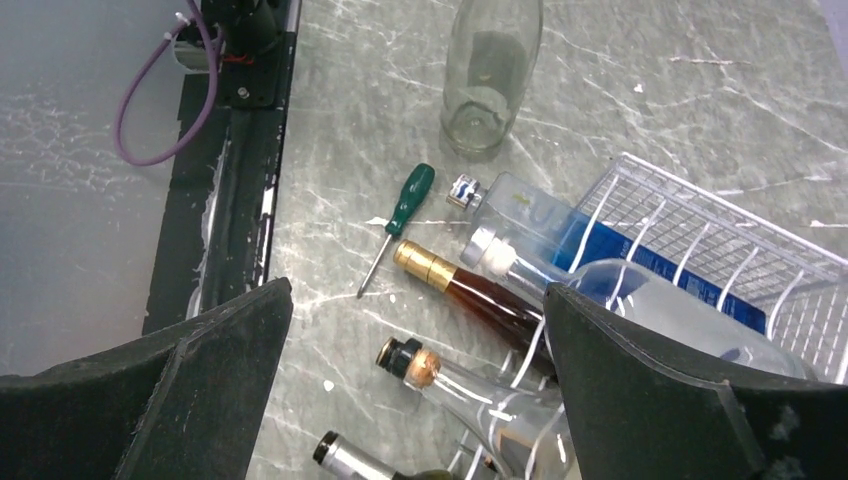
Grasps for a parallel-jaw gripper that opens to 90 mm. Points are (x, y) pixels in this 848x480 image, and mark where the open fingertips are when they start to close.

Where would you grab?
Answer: [[392, 195], [428, 212]]

